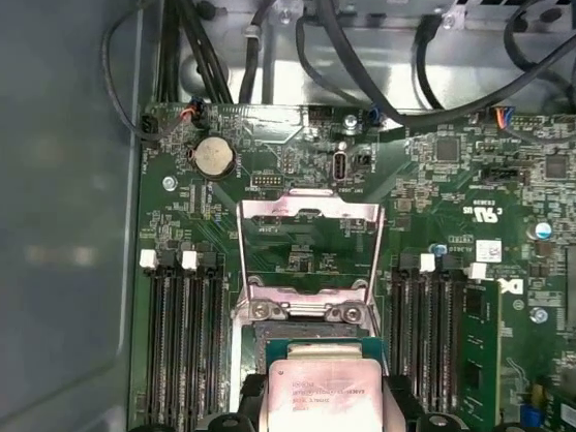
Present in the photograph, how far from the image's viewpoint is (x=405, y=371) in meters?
0.204

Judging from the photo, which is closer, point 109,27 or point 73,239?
point 73,239

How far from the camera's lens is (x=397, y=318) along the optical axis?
20.6 centimetres

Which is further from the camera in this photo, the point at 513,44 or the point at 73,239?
the point at 513,44

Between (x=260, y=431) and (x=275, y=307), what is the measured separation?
0.297ft

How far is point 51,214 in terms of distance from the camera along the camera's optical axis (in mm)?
149

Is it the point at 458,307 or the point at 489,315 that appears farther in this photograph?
the point at 458,307

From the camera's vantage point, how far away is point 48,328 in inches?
5.86

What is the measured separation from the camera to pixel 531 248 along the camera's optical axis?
0.684 ft

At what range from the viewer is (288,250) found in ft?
0.702

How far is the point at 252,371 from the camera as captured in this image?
0.675 feet

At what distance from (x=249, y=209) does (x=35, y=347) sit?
91 millimetres

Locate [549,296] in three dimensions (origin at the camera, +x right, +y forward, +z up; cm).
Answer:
(13.6, 20.6, -4.2)

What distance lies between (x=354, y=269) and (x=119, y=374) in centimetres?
13.0

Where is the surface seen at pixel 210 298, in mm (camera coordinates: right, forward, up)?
(-40, 211, -42)

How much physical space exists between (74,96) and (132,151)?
55 mm

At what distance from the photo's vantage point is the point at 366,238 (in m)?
0.213

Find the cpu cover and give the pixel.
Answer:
(306, 212)
